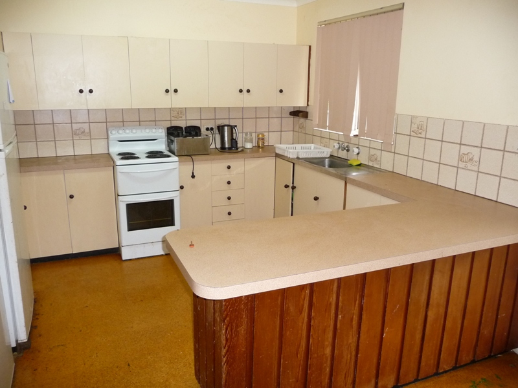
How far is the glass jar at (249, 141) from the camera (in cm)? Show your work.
Opposite edges: (248, 132), (248, 148)
Physical size ~ 17.9 cm
Apparent size = 148 - 132 = 16 px
Focal length ~ 420 px
Depth = focal length * physical size / apparent size = 420 * 17.9 / 16 = 469.9 cm
